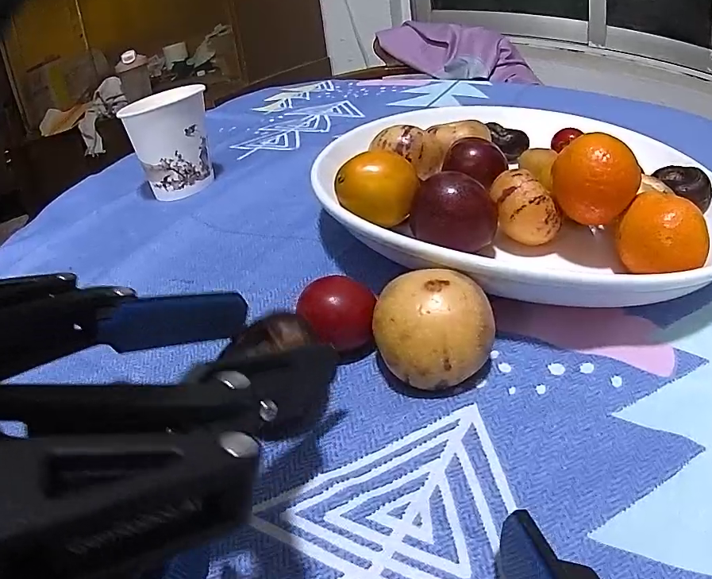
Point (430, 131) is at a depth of 12.5 in.
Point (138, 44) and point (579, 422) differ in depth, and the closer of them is point (579, 422).
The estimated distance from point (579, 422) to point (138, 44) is 78.7 in.
